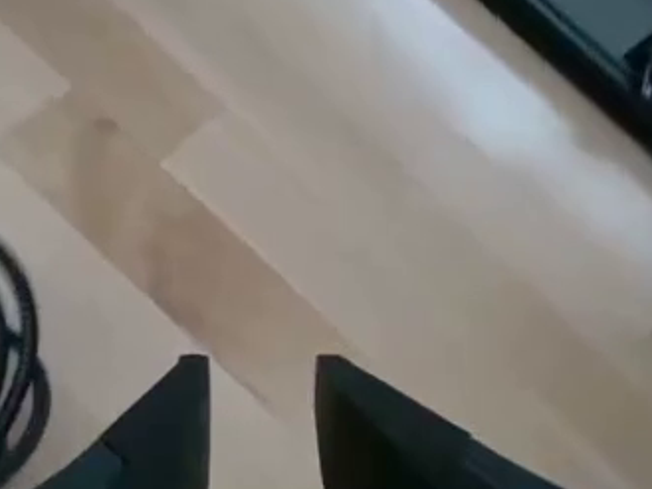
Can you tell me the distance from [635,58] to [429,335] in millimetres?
254

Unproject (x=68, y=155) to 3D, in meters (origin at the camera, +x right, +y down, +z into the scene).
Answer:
(-0.106, -0.037, 0.251)

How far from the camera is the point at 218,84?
30.3 centimetres

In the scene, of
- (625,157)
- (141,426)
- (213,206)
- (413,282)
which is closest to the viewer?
(141,426)

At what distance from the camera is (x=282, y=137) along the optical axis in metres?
0.307

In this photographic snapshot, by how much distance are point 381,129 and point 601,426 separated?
0.573 ft

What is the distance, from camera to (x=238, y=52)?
317 mm

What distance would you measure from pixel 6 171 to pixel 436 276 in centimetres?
19.7

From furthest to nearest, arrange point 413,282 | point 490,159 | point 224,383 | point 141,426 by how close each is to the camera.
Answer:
1. point 490,159
2. point 413,282
3. point 224,383
4. point 141,426

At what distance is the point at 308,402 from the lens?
254 mm

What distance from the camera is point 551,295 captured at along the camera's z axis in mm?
342

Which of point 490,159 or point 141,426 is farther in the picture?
point 490,159

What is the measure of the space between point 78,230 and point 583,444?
242 mm

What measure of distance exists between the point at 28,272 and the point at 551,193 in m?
0.278

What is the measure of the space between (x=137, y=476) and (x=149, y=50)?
0.268 metres

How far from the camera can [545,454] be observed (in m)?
0.299

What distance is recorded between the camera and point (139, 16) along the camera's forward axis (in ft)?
0.980

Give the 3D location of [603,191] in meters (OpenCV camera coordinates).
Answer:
(0.153, -0.029, 0.396)

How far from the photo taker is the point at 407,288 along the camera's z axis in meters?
0.302

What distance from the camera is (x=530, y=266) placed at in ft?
1.127

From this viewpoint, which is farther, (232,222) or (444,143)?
(444,143)

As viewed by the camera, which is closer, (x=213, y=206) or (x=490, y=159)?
(x=213, y=206)

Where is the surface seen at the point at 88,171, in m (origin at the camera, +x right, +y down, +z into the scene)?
(-0.098, -0.030, 0.252)
